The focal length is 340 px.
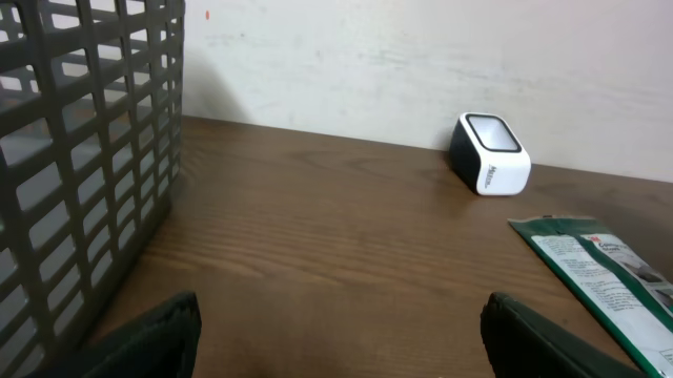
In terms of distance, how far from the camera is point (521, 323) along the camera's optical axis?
0.075 meters

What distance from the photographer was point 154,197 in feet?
1.030

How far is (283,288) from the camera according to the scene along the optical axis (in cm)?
30.6

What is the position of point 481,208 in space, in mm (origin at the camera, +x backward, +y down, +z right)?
(-474, 26, 197)

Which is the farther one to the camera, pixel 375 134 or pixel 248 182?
pixel 375 134

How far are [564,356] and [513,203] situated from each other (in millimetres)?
488

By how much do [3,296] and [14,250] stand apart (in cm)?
2.0

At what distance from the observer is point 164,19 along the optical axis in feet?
0.854

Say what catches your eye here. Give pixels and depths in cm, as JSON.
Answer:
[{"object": "table", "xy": [347, 252], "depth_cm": 35.9}]

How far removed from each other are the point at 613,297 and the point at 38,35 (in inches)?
18.79

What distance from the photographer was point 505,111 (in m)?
0.588

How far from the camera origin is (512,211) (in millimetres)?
479

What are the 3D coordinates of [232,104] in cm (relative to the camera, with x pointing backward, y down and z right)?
(-57.8, -14.4, -18.0)

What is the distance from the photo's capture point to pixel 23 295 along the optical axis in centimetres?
16.9

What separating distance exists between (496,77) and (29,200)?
59.8 cm

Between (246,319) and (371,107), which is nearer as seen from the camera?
(246,319)

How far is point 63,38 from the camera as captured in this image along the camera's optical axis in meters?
0.155

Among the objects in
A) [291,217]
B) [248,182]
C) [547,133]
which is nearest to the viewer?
[291,217]
